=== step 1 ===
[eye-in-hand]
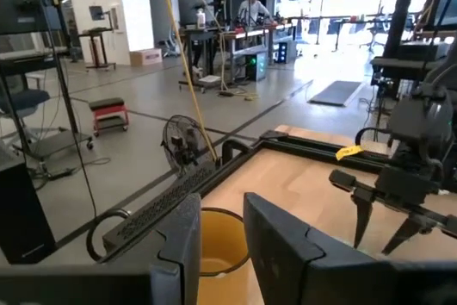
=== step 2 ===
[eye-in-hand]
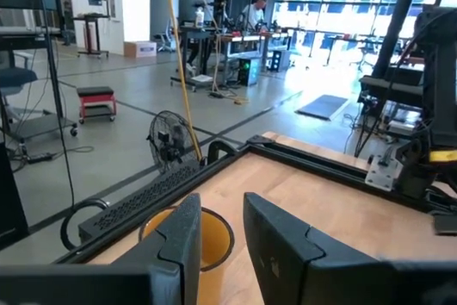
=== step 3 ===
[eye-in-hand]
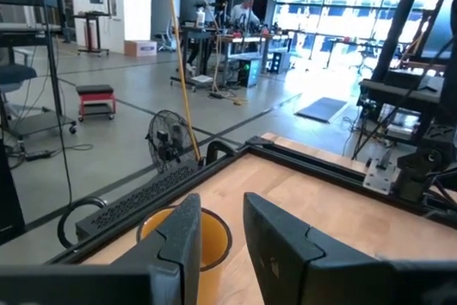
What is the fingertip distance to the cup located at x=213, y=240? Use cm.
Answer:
~27.4 cm
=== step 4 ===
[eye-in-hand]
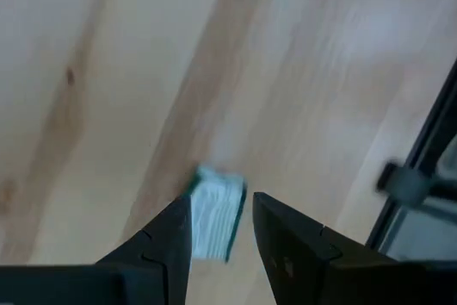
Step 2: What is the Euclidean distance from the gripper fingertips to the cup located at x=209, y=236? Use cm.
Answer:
~28.3 cm
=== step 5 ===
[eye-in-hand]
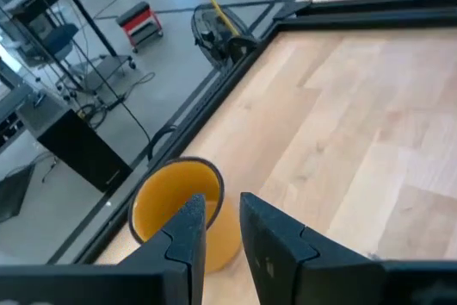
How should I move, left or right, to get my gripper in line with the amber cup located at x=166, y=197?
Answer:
left
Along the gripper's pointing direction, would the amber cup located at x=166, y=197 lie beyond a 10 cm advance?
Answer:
yes
